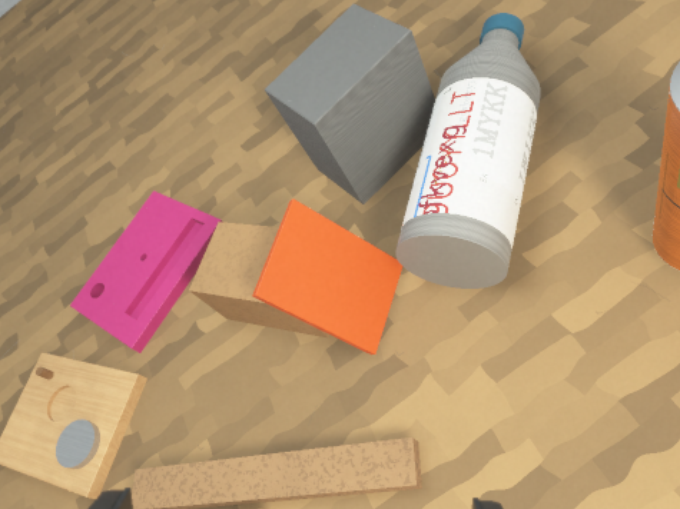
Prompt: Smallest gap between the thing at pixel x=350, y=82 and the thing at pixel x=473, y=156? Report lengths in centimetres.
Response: 0.6 cm

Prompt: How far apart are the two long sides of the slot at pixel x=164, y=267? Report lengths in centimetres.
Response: 1.7 cm

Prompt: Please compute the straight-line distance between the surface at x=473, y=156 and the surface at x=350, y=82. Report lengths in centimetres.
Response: 9.7 cm

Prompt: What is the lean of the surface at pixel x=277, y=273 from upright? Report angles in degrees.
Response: 35°

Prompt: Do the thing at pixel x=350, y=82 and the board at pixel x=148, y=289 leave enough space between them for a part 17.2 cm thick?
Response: nope

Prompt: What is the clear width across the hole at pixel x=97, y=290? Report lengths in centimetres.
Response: 1.5 cm

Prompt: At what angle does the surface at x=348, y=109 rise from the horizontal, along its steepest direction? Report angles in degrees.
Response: 90°

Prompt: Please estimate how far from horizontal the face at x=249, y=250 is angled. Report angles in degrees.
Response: 0°

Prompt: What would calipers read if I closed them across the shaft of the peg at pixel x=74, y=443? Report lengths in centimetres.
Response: 3.6 cm

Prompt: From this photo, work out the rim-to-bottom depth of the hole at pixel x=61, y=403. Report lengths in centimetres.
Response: 0.4 cm

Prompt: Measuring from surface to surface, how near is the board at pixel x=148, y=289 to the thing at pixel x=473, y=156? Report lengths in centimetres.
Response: 17.8 cm

